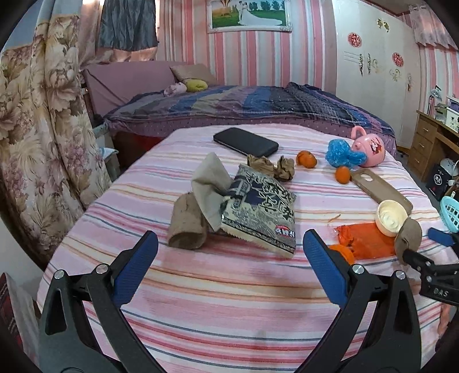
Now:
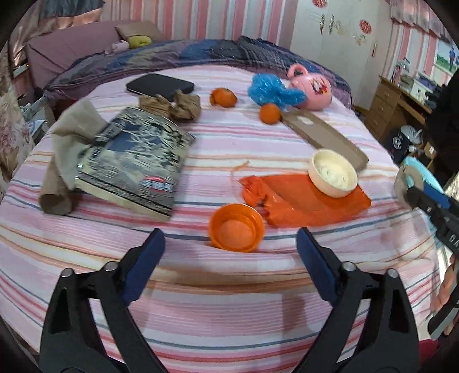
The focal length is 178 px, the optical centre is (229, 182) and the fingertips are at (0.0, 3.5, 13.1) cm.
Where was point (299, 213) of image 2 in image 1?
[370, 250]
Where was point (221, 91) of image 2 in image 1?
[305, 154]
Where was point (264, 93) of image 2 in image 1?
[337, 157]
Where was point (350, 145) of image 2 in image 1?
[399, 195]
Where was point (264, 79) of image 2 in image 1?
[337, 145]
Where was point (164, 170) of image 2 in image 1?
[287, 221]
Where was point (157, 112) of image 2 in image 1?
[264, 172]
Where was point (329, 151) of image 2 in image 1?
[387, 202]
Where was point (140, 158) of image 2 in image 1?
[269, 211]
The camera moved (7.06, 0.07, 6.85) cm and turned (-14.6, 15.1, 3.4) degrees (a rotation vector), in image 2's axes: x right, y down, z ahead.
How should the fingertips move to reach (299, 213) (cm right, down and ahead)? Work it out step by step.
Same point in image 1: (370, 250)
Lens distortion: too large to triangulate
Depth by eye: about 13.6 cm
Right of the camera: about 5.7 cm
Down from the camera: about 2.6 cm
Offset = (right, down, depth) - fingertips = (5.7, 2.6, 13.6) - (0.0, 3.5, 13.1) = (5.7, -0.9, 0.5) cm
If I closed now, would that point be between the fingertips? no
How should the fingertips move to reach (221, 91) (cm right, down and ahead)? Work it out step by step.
Same point in image 1: (305, 154)
Lens distortion: too large to triangulate
Depth by eye: about 26.0 cm
Right of the camera: about -1.3 cm
Down from the camera: about -14.6 cm
Offset = (right, down, depth) - fingertips = (-1.3, -14.6, 26.0) - (0.0, 3.5, 13.1) = (-1.3, -18.1, 12.9) cm
If I closed now, would that point be between the fingertips? no
